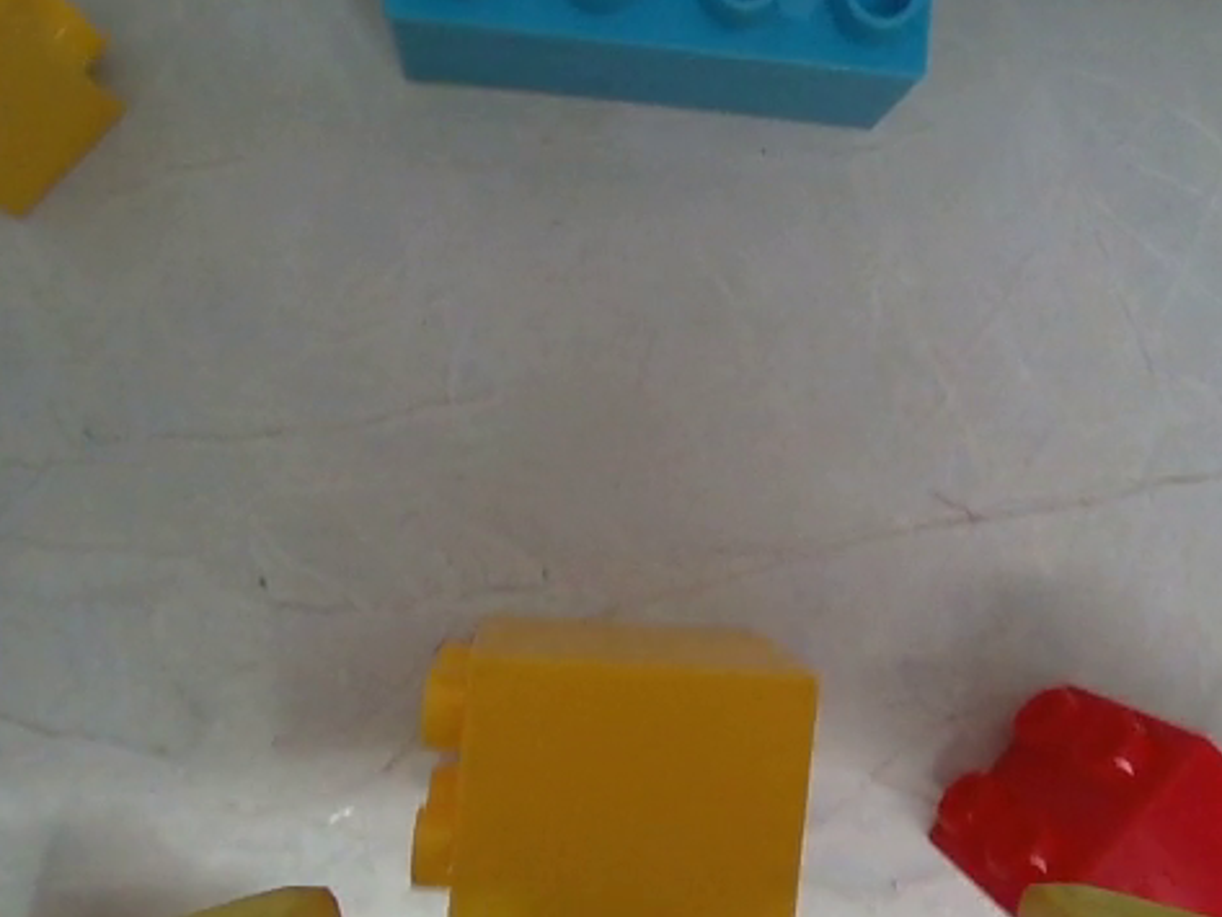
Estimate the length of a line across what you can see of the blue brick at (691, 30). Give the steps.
Real size ≈ 6.3 cm
Endpoints: (393, 30), (926, 30)
Size in the image = 926 - 393 = 533 px
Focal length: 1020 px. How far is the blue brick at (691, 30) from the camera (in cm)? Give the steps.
Distance = focal length × real size / size in the image = 1020 × 6.3 / 533 = 12.1 cm
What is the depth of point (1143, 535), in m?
0.149
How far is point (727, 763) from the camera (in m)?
0.111
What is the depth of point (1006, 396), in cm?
14.5
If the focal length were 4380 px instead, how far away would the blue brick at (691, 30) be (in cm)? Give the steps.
Distance = focal length × real size / size in the image = 4380 × 6.3 / 533 = 51.8 cm
